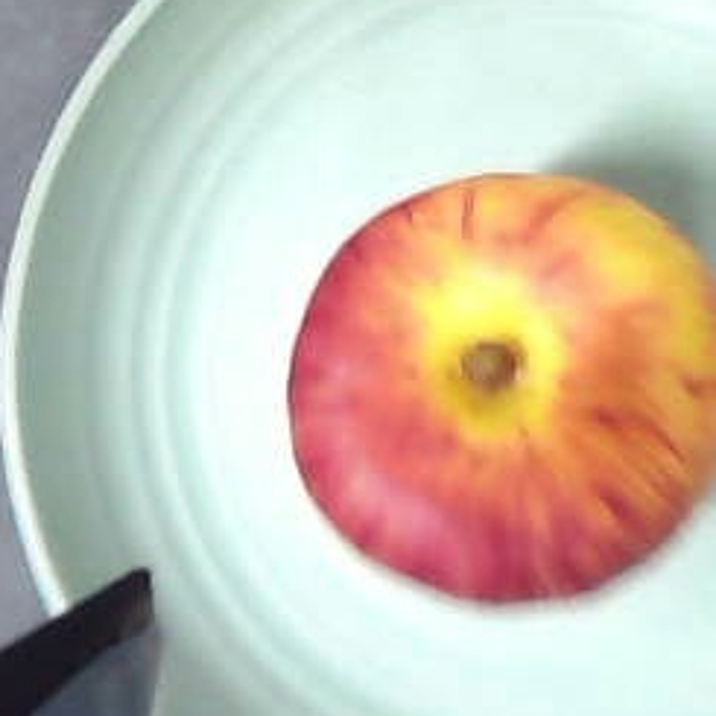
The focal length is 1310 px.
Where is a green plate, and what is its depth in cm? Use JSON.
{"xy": [664, 4], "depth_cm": 23.6}
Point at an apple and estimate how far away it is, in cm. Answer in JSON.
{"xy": [512, 363], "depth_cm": 18.6}
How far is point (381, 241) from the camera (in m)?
0.193
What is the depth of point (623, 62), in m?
0.243
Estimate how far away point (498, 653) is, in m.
0.254
